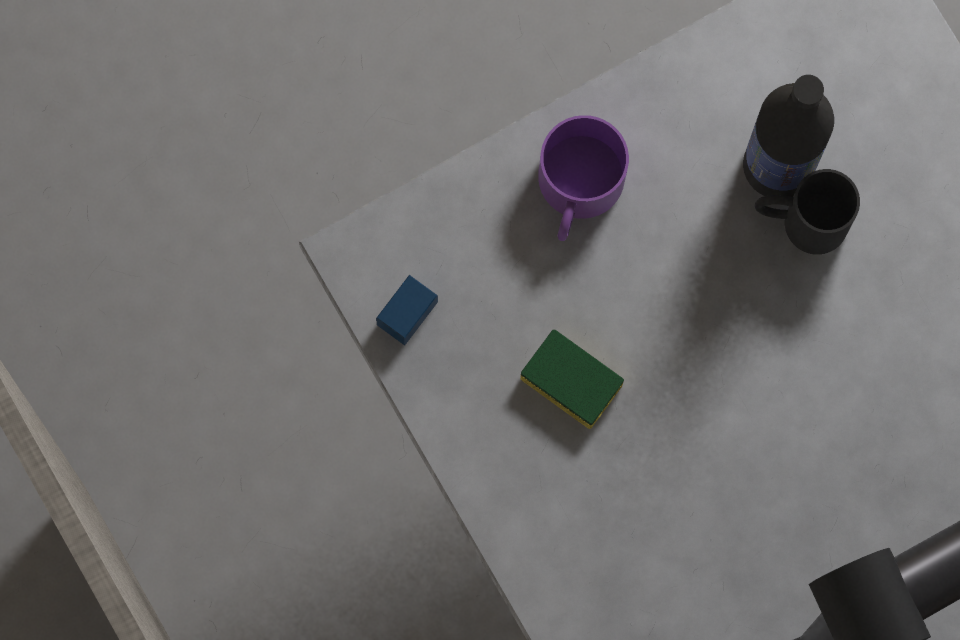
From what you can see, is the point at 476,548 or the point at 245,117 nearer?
the point at 476,548

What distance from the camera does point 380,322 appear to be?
140.68 inches

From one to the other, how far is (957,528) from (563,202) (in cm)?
85.2

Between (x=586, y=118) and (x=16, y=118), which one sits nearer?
(x=586, y=118)

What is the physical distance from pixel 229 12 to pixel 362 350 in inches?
36.33

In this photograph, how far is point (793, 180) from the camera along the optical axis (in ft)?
11.672

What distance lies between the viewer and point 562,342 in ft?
11.717

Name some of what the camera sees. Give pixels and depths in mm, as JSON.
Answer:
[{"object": "block", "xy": [407, 310], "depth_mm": 3569}, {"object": "bottle", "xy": [788, 137], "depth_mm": 3433}]

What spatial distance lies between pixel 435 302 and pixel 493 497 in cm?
21.2

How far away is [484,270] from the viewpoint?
3618 millimetres

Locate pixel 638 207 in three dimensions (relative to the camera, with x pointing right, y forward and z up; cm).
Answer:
(16.7, 363.4, 11.9)

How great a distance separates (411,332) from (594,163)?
0.881ft

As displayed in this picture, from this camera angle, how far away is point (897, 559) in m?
2.810

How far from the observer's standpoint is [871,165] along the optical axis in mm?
3646

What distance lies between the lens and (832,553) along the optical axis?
3563mm

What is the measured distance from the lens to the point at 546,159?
143.26 inches

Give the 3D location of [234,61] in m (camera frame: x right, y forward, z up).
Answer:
(-0.312, 4.384, 0.329)
